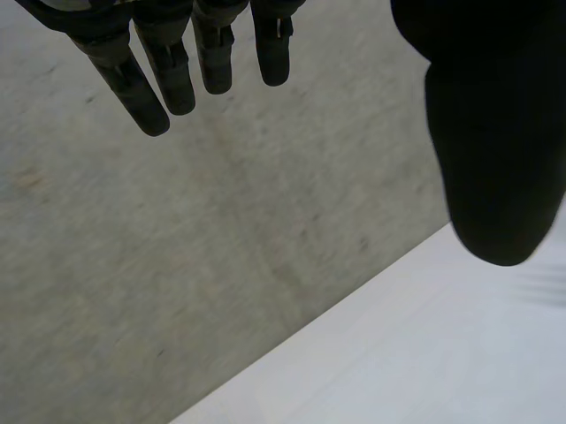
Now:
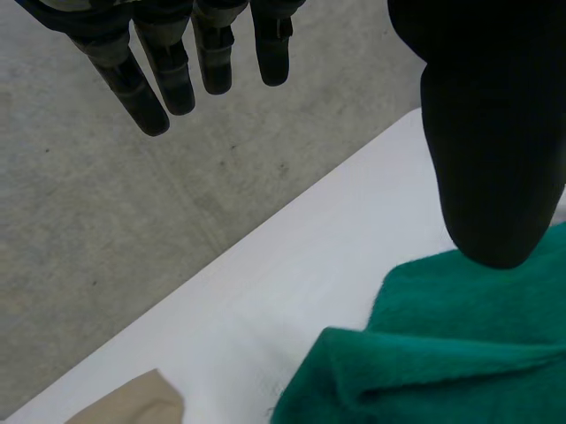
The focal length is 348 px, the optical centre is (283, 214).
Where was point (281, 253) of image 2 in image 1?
[375, 335]
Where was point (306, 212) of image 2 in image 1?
[394, 291]
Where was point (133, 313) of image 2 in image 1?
[195, 393]
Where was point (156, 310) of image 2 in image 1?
[222, 393]
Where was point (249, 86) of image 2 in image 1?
[337, 158]
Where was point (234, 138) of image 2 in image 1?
[318, 208]
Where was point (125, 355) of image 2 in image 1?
out of view
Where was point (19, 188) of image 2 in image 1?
[108, 241]
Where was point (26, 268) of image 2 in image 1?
[97, 329]
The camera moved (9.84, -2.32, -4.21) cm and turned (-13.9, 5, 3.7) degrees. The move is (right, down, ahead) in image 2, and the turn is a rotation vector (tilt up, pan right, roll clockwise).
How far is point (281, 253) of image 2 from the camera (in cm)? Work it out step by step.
Match in image 1: (375, 335)
Lens distortion: small
Corrected for the turn = (375, 335) rotated by (13.9, -5, -3.7) degrees = (344, 240)
Shift in x = 344 - 281 = 63 px
Pixels from centre = 344 - 283 = 61 px
Depth = (focal length * move right - pixels from centre * move ahead) / shift = (348 * 9.84 - 61 * (-4.21)) / 63 = (3424.32 - (-256.81)) / 63 = 3681.13 / 63 = 58.4 cm
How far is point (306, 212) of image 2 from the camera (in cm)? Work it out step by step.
Match in image 1: (394, 291)
Lens distortion: small
Corrected for the turn = (394, 291) rotated by (13.9, -5, -3.7) degrees = (361, 199)
Shift in x = 361 - 306 = 55 px
Pixels from centre = 361 - 283 = 78 px
Depth = (focal length * move right - pixels from centre * move ahead) / shift = (348 * 9.84 - 78 * (-4.21)) / 55 = (3424.32 - (-328.38)) / 55 = 3752.7 / 55 = 68.2 cm
